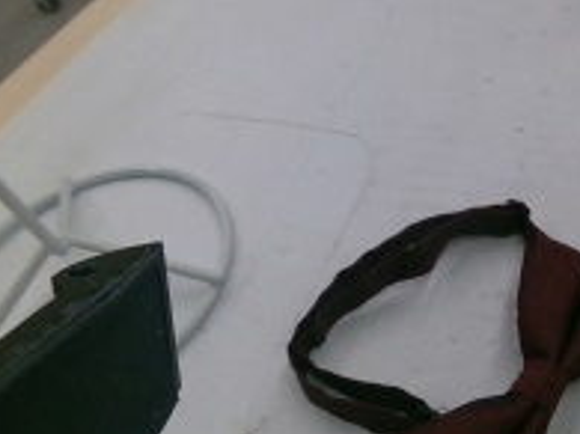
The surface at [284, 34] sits 43 centimetres from the camera.
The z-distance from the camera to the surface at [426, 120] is 34 centimetres.
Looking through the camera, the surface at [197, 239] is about 32 centimetres away.
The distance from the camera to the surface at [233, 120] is 38 centimetres.
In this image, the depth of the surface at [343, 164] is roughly 33 centimetres.
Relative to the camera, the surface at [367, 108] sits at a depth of 36 centimetres.
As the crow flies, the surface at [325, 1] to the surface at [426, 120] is 15 centimetres.
